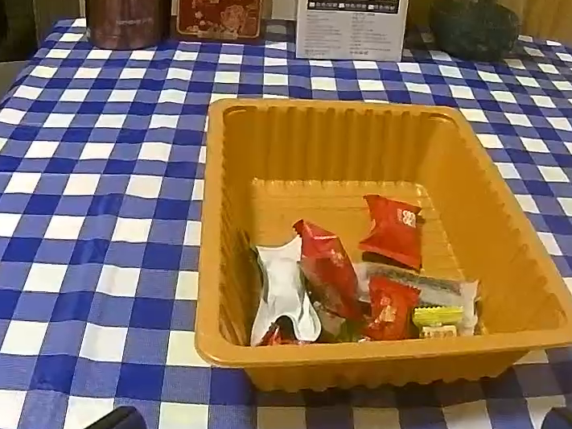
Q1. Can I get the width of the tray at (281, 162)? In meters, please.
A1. 0.214 m

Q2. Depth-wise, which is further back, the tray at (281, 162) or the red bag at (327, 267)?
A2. the tray

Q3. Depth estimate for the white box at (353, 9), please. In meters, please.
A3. 0.671 m

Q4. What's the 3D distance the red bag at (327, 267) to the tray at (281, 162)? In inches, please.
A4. 6.5 in

